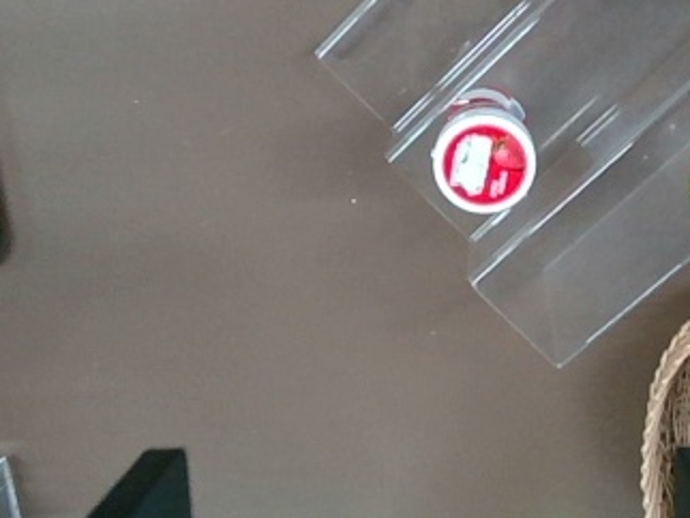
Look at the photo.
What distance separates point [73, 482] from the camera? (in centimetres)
Approximately 75.3 centimetres.

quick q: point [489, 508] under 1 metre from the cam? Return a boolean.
True

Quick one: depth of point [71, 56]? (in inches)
Approximately 23.9 inches.

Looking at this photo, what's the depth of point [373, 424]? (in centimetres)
Approximately 68.0 centimetres.

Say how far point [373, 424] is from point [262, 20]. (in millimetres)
Approximately 317 millimetres.

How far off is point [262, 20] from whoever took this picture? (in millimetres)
Approximately 575 millimetres.

